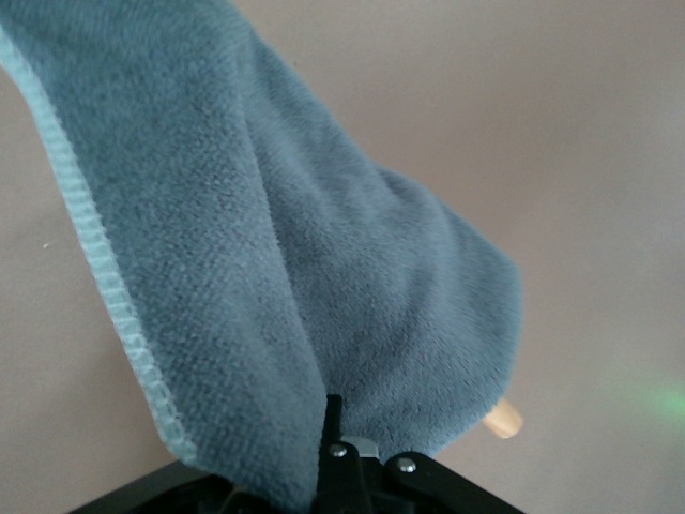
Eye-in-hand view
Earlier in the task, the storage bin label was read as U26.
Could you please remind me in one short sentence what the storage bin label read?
The storage bin label read U26.
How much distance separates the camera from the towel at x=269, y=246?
0.13m, roughly.
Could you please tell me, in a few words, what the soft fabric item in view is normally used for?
Wiping, cleaning or drying things.
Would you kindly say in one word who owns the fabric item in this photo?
Unknown
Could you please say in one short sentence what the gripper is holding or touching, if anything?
The gripper appears to be holding a blue-grey cloth.
